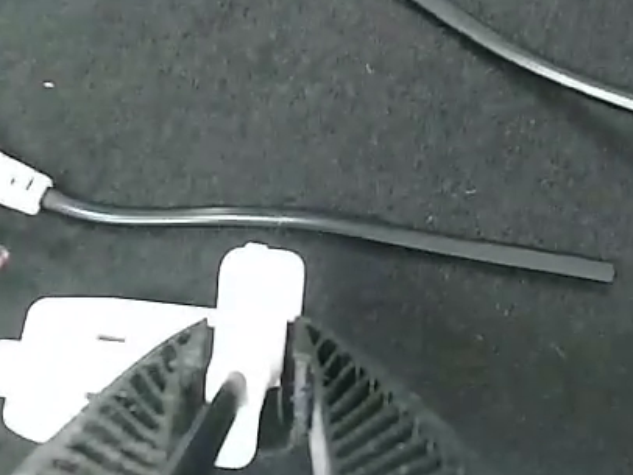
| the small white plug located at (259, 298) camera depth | 13.0 centimeters. |
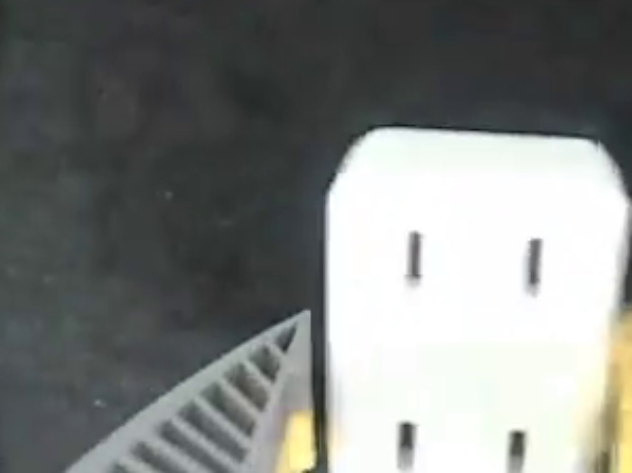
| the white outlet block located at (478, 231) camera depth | 11.2 centimeters. |
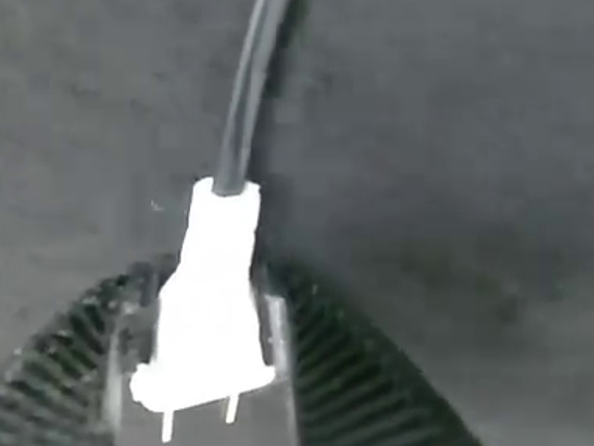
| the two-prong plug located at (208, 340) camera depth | 12.2 centimeters. |
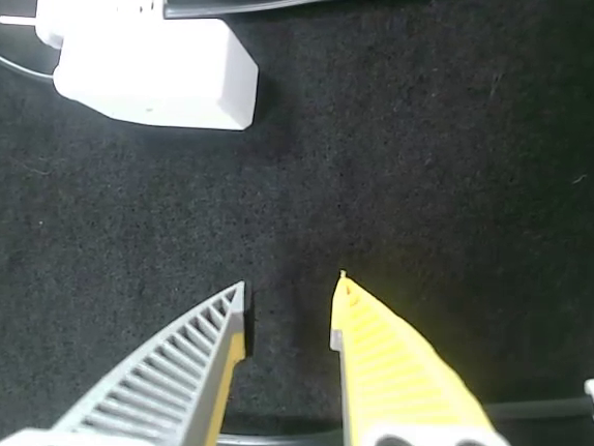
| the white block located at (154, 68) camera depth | 15.6 centimeters. |
